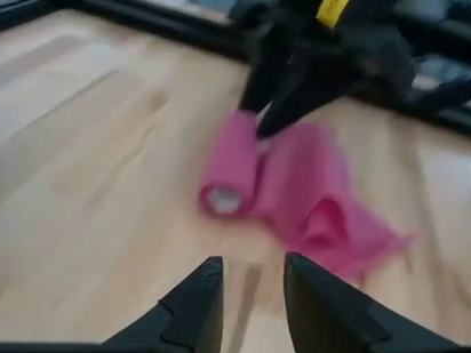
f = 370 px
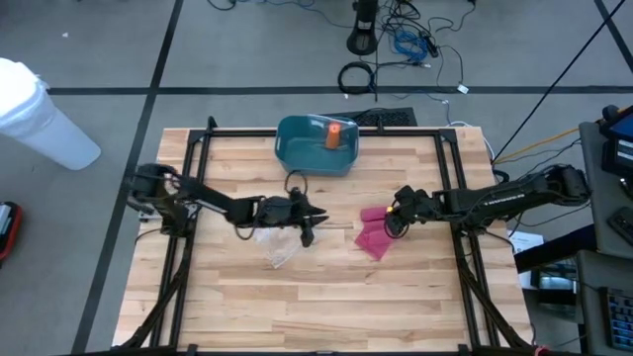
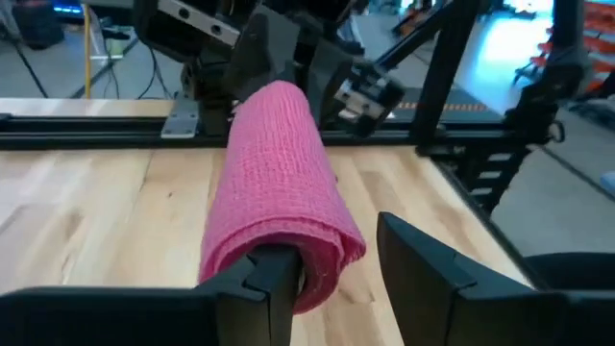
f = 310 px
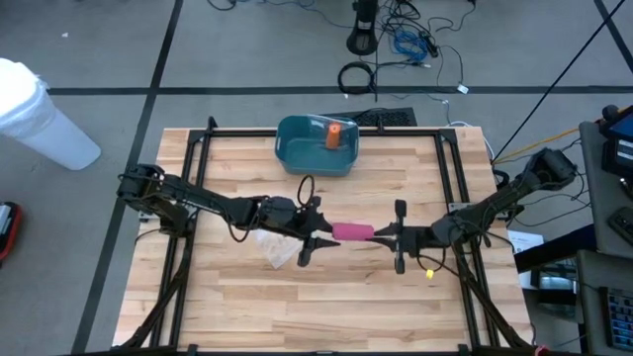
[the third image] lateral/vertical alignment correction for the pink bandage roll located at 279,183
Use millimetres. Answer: left: 19, up: 22
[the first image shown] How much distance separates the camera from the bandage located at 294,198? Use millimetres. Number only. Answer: 291
